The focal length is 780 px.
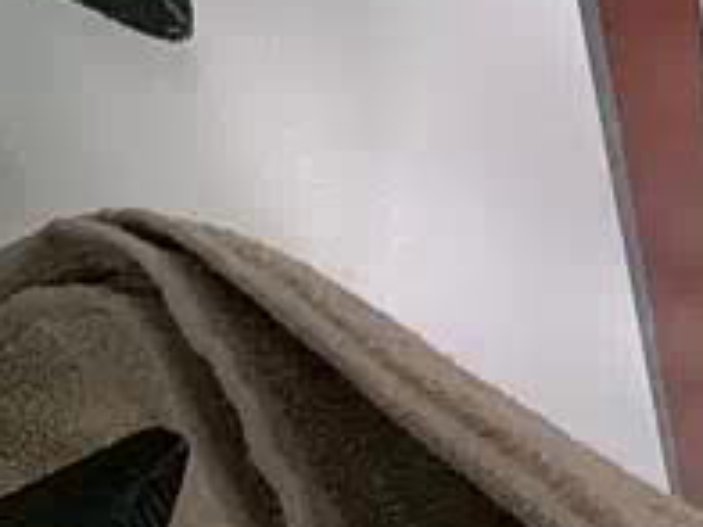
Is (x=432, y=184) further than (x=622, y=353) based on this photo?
No

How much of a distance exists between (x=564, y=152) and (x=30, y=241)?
0.286 metres

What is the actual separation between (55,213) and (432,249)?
0.164 metres

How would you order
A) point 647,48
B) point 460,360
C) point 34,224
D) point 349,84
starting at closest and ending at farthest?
point 34,224 < point 349,84 < point 460,360 < point 647,48

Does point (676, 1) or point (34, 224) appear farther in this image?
point (676, 1)

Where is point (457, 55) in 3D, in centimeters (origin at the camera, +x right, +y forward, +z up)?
(4.7, 33.6, 9.2)

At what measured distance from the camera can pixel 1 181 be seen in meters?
0.213

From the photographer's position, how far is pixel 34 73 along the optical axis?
214 millimetres

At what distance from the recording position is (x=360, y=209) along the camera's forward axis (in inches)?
12.13

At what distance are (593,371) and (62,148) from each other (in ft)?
1.171

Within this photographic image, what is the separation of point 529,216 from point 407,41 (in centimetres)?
12.8

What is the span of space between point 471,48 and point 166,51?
15.4 cm

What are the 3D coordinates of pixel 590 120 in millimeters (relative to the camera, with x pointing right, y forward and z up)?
(137, 429, 83)

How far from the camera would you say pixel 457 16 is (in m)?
0.332

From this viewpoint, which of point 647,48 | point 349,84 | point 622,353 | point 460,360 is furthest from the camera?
point 647,48

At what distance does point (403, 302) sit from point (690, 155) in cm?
286.9

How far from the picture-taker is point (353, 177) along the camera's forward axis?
30.2 centimetres

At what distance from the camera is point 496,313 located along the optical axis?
389mm

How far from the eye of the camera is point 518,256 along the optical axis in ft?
1.302

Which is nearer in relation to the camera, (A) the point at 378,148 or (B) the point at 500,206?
(A) the point at 378,148

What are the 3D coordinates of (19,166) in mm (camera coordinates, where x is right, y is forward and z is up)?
(-83, 216, 25)

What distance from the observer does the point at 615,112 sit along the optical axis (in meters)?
2.304

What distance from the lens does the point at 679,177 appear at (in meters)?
2.791
